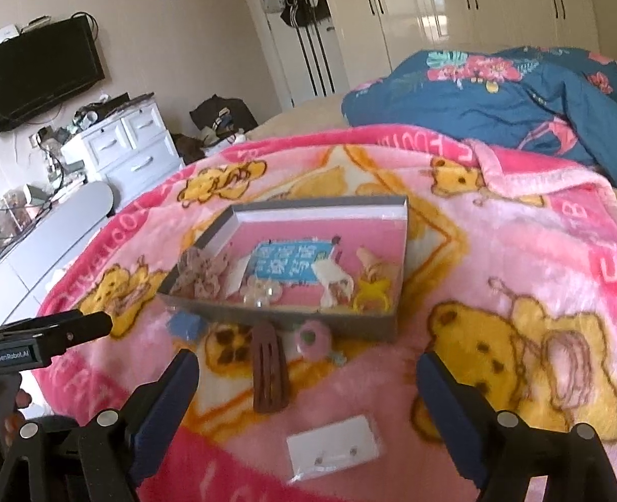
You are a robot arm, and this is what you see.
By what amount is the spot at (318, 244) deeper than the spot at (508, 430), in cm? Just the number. 37.6
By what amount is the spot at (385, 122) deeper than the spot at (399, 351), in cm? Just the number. 38.2
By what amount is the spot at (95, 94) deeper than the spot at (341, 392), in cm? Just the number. 113.2
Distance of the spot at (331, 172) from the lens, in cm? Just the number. 64.0
